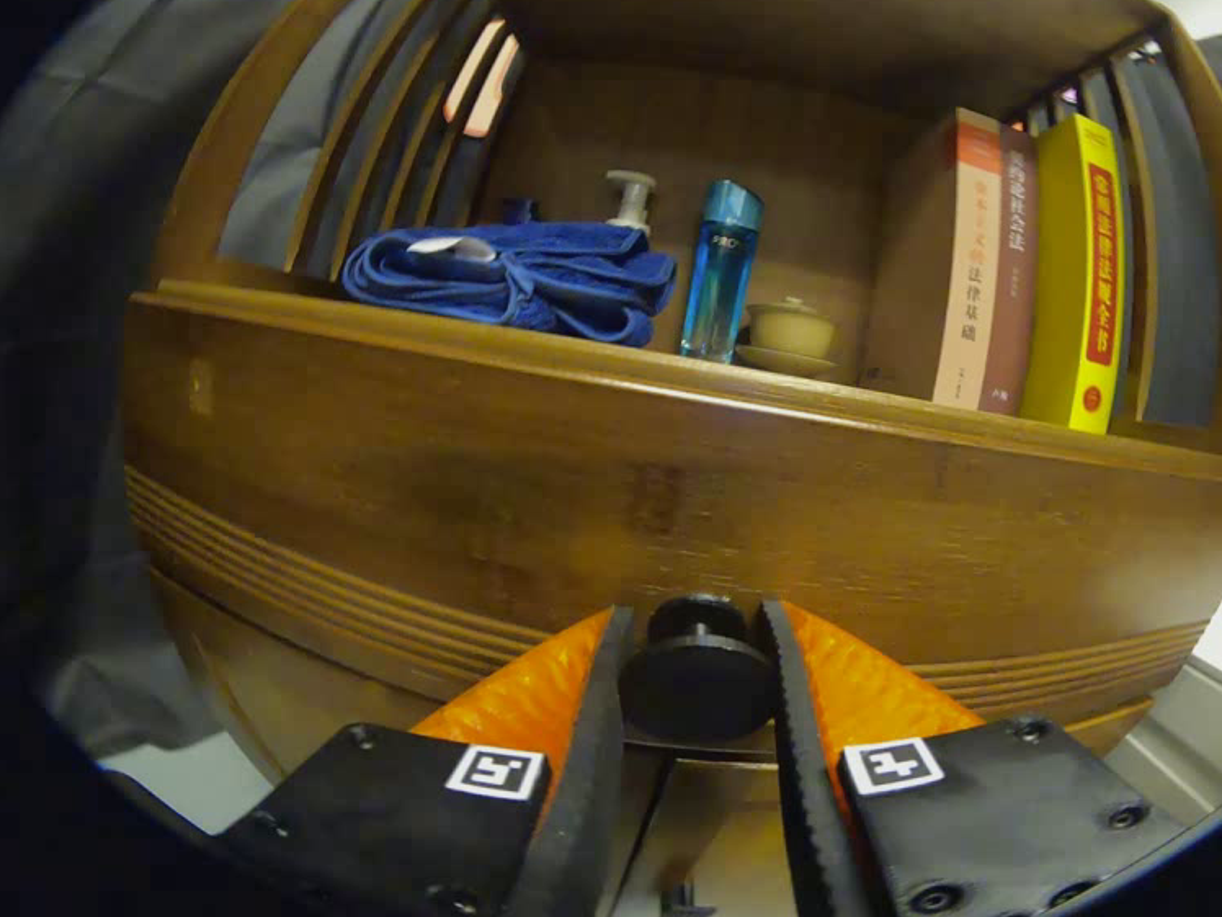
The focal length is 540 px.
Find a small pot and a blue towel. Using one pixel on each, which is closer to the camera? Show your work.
Small pot: pixel (793, 329), depth ≈ 47.8 cm
Blue towel: pixel (575, 280), depth ≈ 28.2 cm
Compare the depths: 28.2 < 47.8
Closer: blue towel
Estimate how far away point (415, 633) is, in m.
0.143
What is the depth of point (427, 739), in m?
0.064
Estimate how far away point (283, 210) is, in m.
0.751
